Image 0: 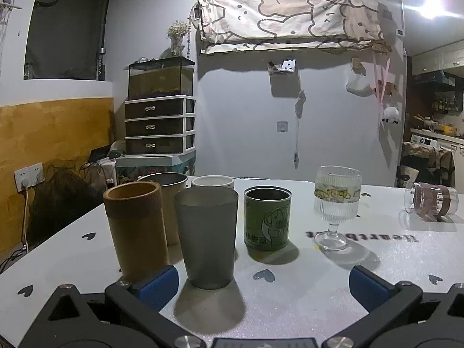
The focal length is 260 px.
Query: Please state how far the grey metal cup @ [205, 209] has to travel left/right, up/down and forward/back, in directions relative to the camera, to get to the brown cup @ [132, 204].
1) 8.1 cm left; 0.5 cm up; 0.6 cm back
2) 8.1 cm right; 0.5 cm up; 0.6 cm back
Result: 1
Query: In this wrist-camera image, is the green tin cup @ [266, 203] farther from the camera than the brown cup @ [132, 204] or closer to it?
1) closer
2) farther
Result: 2
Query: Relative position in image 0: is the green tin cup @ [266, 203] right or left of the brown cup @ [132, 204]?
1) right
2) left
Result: 1
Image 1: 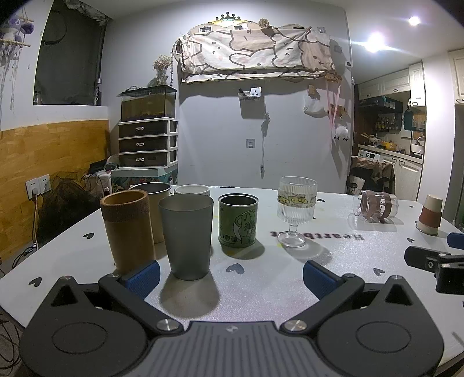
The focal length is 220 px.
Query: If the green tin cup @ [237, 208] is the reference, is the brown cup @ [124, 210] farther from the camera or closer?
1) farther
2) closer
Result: 2
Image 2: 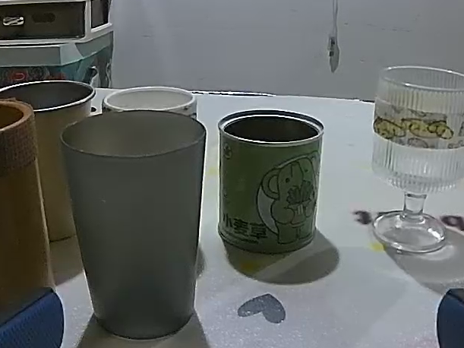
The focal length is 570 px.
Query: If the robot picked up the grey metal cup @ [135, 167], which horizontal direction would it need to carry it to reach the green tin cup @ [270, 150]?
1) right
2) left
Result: 1
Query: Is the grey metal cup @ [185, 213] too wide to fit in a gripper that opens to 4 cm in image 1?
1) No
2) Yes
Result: 2
